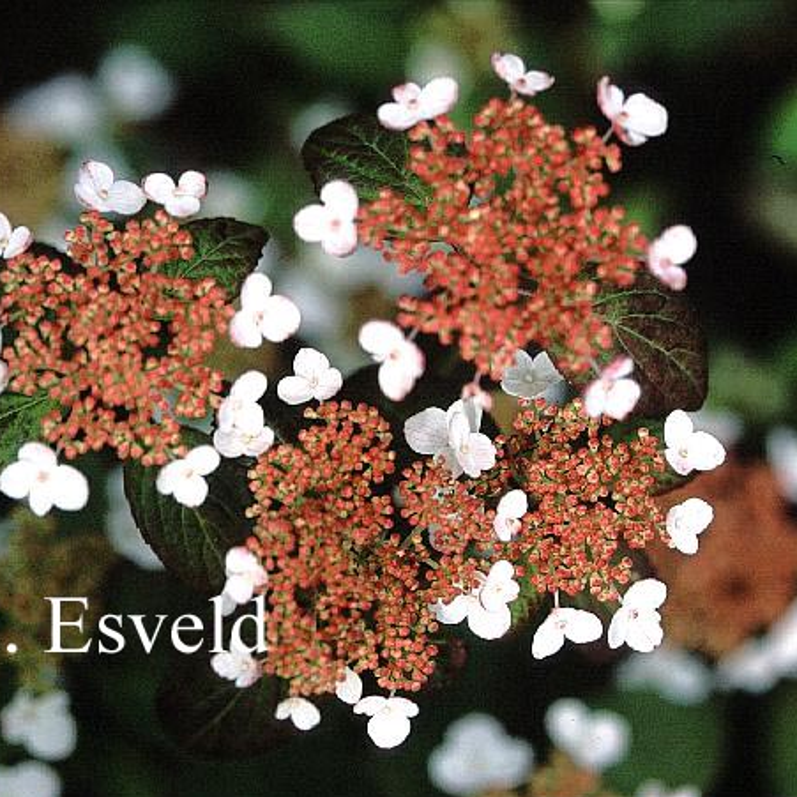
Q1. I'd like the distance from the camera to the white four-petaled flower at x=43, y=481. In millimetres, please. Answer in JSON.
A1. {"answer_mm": 365}

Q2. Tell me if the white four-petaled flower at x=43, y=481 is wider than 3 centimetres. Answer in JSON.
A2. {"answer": false}

